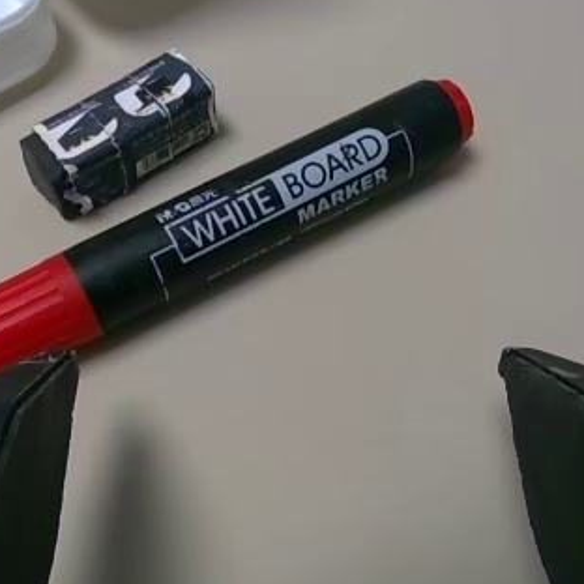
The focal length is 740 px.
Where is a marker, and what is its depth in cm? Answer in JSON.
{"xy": [244, 223], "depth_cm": 14.3}
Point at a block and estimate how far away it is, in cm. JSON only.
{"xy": [120, 135], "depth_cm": 15.4}
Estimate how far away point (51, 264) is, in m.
0.14
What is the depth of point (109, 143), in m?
0.15
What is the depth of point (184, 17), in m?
0.19
